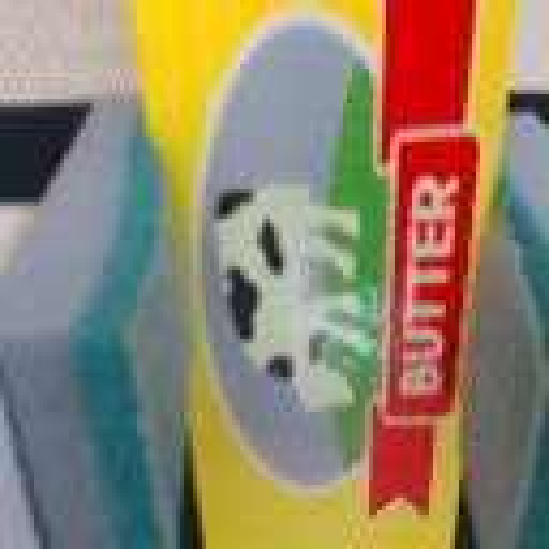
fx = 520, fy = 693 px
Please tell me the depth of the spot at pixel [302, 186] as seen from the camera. 2.3 inches.
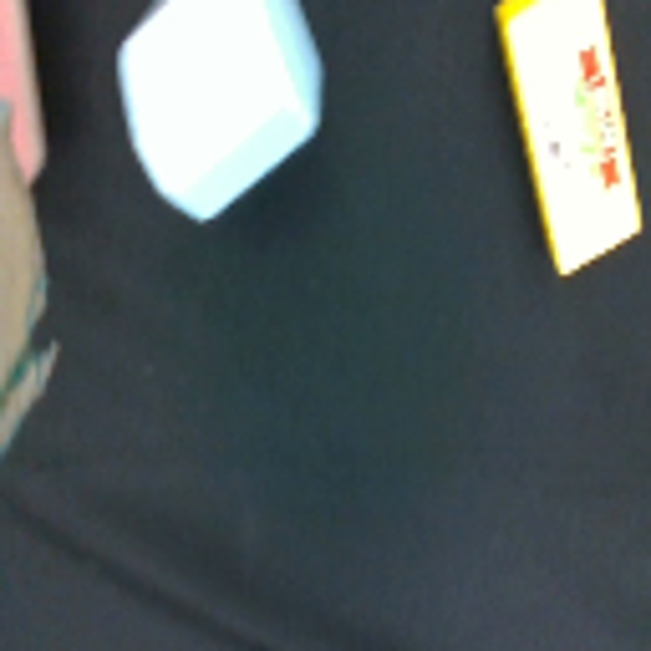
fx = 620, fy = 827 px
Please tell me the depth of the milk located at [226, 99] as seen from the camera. 8.5 inches.
